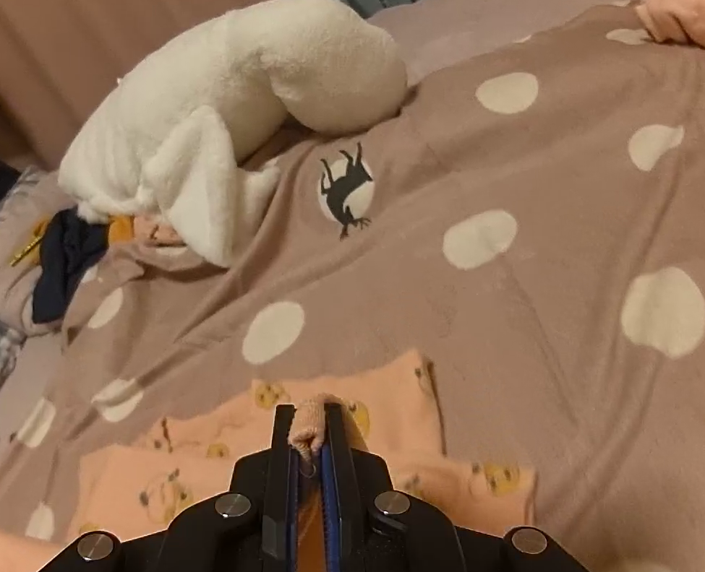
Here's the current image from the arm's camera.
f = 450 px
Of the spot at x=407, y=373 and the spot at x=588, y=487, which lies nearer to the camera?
The spot at x=588, y=487.
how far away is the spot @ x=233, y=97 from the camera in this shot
444 millimeters.
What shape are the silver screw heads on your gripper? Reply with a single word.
Round
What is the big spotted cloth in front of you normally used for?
Covering a bed
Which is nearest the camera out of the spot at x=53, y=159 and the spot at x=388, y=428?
The spot at x=388, y=428.
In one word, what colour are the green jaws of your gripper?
Black
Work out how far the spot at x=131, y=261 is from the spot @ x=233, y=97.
247 millimeters.
